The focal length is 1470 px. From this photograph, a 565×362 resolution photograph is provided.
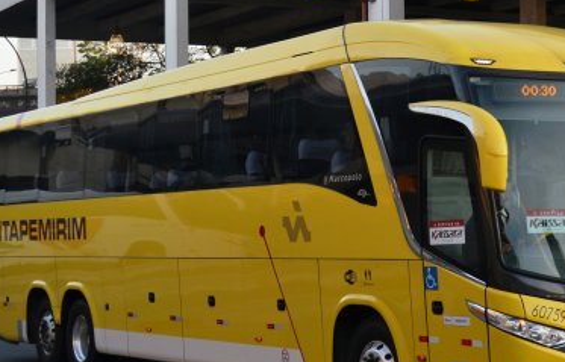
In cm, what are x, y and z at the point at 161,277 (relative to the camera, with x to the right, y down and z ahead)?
(-134, 108, 1639)

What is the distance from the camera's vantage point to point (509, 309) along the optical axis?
10895 millimetres

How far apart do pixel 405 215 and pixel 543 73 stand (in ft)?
5.27

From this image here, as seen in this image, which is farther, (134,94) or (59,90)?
(59,90)

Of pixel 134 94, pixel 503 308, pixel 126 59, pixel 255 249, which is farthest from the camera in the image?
pixel 126 59

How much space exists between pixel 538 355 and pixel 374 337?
6.67 ft

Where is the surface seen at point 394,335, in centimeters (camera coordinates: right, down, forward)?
(92, 128, 1207)

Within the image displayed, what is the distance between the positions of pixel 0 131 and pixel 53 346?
3738mm

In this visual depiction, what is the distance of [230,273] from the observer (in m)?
14.8

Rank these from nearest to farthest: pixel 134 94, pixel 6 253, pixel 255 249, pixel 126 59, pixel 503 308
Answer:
pixel 503 308
pixel 255 249
pixel 134 94
pixel 6 253
pixel 126 59

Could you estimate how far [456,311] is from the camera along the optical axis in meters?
11.4

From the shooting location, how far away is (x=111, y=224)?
17.6 m

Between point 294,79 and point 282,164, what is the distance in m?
0.81

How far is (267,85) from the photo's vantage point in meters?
14.3

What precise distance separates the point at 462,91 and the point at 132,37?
42074mm

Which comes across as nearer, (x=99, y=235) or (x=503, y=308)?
(x=503, y=308)

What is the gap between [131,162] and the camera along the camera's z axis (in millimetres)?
17180

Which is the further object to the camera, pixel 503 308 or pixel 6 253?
pixel 6 253

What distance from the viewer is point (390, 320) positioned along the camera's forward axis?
1214 cm

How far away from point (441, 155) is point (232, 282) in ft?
12.6

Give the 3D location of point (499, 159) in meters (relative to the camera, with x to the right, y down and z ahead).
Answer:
(1.54, -0.15, 10.35)

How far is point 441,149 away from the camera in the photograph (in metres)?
11.6

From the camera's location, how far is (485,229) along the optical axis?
36.3 ft
